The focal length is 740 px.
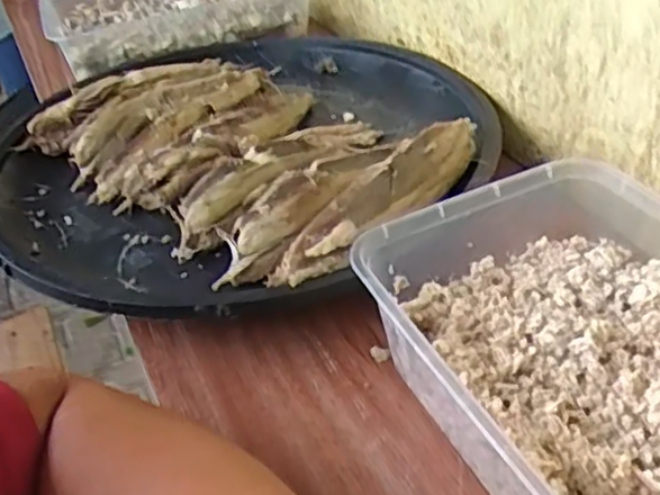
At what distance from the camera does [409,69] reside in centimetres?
62.6

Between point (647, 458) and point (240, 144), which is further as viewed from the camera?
point (240, 144)

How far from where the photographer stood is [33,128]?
566mm

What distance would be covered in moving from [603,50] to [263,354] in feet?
0.890

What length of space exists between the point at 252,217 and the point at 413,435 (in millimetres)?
156

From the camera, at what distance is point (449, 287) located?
0.405 m

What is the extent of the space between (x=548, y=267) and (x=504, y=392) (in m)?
0.091

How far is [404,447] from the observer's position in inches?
14.72

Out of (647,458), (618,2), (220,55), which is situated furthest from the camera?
(220,55)

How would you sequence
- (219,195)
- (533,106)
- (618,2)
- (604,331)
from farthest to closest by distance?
(533,106) → (219,195) → (618,2) → (604,331)

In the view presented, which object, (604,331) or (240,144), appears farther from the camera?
(240,144)

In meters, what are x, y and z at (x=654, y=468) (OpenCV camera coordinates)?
(0.128, 0.087, 0.298)

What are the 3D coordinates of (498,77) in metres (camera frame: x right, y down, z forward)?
(0.124, -0.126, 0.554)

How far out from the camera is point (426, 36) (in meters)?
0.621

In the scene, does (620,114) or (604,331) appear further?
(620,114)

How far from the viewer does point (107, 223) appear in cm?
50.0

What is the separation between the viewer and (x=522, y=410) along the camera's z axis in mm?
332

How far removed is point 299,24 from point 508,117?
10.36 inches

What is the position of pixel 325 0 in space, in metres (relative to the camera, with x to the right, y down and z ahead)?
(-0.005, -0.255, 0.766)

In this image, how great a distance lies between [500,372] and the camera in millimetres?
347

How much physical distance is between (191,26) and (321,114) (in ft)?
0.550

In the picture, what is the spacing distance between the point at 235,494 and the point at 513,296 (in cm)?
19.6

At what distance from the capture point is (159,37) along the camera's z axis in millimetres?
676
